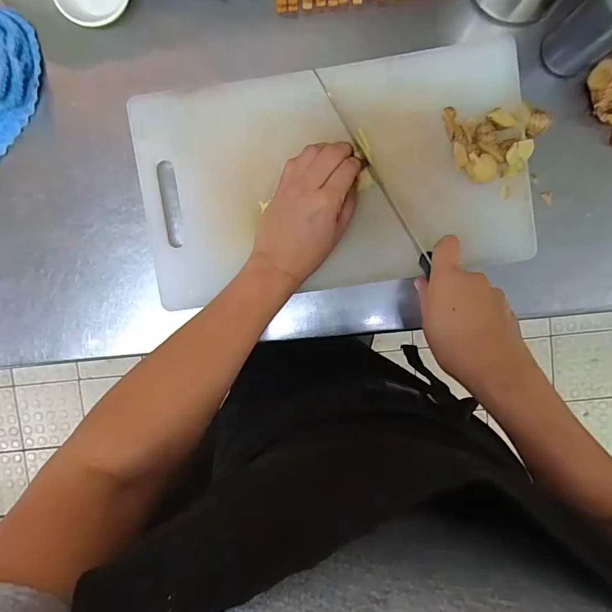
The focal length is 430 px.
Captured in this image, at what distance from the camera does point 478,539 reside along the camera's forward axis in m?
0.18

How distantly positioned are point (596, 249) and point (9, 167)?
60.6cm

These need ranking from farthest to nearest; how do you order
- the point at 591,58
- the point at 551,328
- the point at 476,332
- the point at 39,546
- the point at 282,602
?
the point at 551,328, the point at 591,58, the point at 476,332, the point at 39,546, the point at 282,602

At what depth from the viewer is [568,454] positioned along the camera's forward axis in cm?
28.0

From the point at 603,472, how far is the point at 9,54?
0.60m

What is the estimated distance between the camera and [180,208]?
42.3 centimetres

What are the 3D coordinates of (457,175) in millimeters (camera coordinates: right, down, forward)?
(145, -124, 409)

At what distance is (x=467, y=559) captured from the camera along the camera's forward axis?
174 mm

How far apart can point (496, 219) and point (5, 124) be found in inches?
19.34

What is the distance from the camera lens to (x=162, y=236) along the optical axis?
1.398 ft

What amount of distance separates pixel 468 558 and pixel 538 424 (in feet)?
0.48

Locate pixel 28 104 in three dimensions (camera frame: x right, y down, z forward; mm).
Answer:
(-275, -200, 425)

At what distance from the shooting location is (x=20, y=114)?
16.76 inches

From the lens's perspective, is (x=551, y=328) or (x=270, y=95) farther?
(x=551, y=328)

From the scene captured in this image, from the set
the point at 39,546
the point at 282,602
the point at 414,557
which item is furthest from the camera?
the point at 39,546

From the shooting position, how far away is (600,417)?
1270 mm

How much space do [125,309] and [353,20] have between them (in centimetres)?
37.2

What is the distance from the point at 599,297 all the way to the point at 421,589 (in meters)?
0.40

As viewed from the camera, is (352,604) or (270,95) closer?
(352,604)

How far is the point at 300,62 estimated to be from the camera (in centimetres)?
44.3

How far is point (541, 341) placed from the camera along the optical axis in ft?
4.13

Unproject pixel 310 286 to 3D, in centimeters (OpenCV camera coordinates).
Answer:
(0.4, -1.9, 43.6)
